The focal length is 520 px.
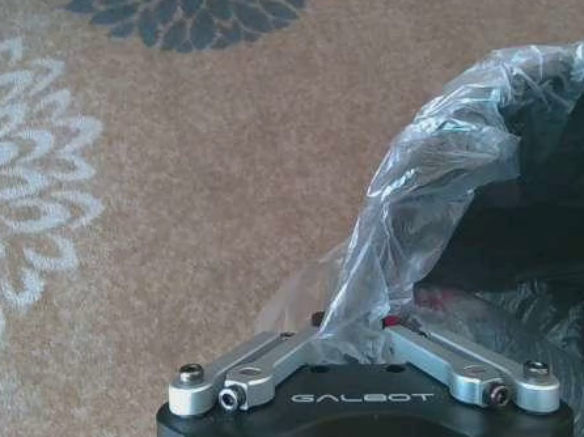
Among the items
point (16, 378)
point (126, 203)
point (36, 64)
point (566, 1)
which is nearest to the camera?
point (16, 378)

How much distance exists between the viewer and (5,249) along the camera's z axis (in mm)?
521

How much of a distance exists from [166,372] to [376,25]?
48.8cm

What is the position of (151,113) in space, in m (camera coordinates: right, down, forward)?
(-0.159, -0.120, 0.592)

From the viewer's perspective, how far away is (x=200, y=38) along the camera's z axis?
0.637 meters

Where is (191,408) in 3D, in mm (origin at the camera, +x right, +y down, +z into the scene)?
(-25, 48, 133)

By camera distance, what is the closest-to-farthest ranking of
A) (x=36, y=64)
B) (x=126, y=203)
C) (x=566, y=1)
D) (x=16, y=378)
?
(x=16, y=378), (x=126, y=203), (x=36, y=64), (x=566, y=1)

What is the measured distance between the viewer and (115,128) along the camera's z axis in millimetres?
580

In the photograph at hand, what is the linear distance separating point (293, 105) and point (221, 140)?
0.317ft

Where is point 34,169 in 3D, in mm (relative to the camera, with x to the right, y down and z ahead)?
(-271, -52, 556)

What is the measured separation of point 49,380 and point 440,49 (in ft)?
1.897

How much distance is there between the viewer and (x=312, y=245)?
54.1 cm

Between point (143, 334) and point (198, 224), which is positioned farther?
point (198, 224)

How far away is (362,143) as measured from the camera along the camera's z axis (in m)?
0.594

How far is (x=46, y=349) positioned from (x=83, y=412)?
0.068m

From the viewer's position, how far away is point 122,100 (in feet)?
1.953

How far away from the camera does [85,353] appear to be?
48.7 cm

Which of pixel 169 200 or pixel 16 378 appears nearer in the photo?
pixel 16 378

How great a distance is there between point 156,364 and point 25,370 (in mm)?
115

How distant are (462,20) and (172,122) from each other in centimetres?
40.9

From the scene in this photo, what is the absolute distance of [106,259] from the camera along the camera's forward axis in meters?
0.523

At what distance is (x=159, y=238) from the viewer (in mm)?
535

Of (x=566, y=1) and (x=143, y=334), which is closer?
(x=143, y=334)
